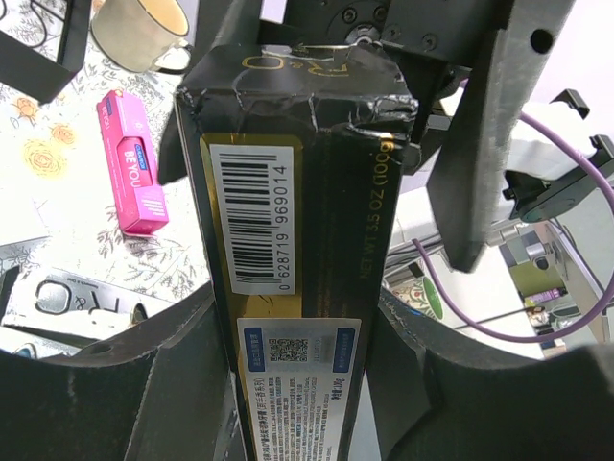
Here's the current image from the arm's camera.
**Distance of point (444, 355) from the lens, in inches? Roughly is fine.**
~3 inches

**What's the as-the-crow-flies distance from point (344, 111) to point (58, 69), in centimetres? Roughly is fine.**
~35 centimetres

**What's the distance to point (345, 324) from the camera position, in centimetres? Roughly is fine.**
~10 centimetres

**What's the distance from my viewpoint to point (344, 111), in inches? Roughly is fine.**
~3 inches

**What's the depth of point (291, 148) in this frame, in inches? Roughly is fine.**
~3 inches

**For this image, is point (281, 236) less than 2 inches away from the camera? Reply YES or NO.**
NO

